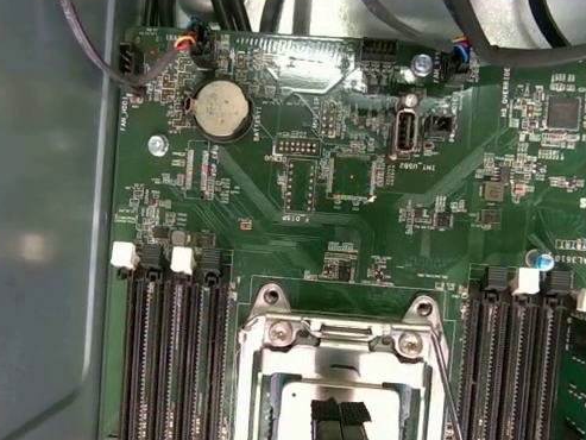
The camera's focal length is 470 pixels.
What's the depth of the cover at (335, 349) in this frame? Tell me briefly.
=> It's 16.5 cm away.
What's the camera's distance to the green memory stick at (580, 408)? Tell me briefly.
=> That's 14.5 cm.
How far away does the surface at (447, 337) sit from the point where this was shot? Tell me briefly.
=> It's roughly 16.8 cm from the lens.
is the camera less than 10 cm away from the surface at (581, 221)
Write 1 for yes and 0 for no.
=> 0
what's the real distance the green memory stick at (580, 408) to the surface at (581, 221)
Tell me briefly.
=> Approximately 6.5 cm.
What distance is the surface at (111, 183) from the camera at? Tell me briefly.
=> Looks like 17.9 cm.
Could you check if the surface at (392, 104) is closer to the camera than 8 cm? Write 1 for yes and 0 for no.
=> 0
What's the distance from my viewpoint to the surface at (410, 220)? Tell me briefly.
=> Its depth is about 17.0 cm.
